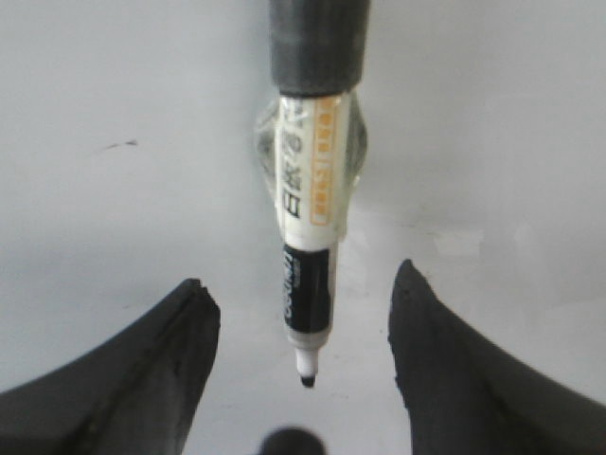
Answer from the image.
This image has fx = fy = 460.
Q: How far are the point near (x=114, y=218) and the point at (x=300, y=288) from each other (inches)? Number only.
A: 2.5
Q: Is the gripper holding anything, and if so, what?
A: No, the gripper's fingers are open and not holding anything.
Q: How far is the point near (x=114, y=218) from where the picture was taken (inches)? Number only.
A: 5.6
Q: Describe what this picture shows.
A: A close-up view shows a black-and-white marker with an orange label patch on a pale surface, with two dark gripper fingers at the bottom on either side of its tip.
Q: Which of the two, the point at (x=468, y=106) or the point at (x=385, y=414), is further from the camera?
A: point at (x=385, y=414)
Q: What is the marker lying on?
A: A pale, whitish-grey surface
